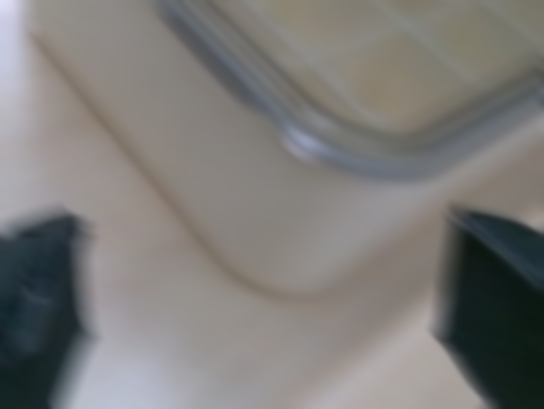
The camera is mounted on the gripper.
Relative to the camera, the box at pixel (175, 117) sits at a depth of 0.19 m.
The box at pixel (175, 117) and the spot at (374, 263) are 0.10 m apart.
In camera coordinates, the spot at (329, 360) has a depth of 0.21 m.
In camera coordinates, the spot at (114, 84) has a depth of 0.22 m.
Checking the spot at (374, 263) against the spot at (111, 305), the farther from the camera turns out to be the spot at (374, 263).
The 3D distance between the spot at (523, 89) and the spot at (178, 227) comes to 0.12 m.
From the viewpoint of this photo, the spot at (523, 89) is 0.20 m away.
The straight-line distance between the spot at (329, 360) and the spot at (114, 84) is 0.12 m.
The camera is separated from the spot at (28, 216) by 0.20 m.
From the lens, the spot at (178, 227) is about 0.22 m away.
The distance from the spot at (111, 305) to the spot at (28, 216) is 0.04 m.
